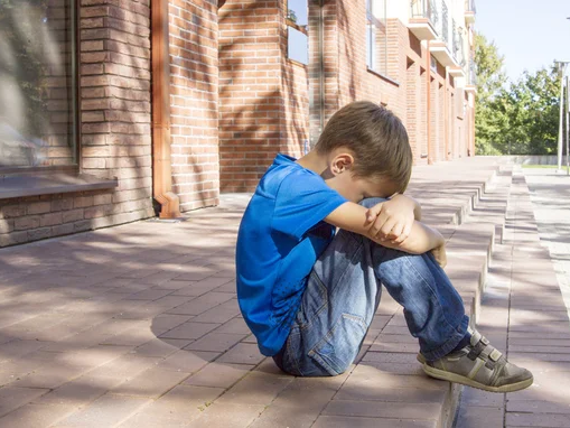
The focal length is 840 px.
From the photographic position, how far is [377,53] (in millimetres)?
19833

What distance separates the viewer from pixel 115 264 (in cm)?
544

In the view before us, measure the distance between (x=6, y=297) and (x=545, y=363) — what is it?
8.76ft

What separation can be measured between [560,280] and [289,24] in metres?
6.66

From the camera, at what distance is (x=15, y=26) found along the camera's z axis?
681 centimetres

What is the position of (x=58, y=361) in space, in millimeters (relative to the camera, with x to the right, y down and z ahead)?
(-819, 533, 3069)

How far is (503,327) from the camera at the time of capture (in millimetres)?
4766

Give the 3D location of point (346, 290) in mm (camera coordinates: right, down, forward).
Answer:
(197, 245, 2695)

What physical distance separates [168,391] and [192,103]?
6.65 meters

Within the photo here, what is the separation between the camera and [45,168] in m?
6.99

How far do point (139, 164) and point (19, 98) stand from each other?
145cm

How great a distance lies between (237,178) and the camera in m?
12.2

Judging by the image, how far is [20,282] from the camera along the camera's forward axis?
15.6 ft

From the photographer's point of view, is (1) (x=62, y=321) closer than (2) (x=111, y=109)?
Yes

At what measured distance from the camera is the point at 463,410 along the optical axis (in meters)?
3.38

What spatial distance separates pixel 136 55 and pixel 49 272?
3.33 metres

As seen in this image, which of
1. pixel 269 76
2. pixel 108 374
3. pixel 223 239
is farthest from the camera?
pixel 269 76

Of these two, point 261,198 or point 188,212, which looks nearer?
point 261,198

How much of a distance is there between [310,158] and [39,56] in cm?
492

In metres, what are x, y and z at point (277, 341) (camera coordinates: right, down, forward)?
(-0.03, 0.42, 2.81)

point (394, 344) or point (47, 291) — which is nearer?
point (394, 344)

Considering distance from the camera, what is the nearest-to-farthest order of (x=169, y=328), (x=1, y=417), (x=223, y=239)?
(x=1, y=417) → (x=169, y=328) → (x=223, y=239)

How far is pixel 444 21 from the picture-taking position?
32.1 meters
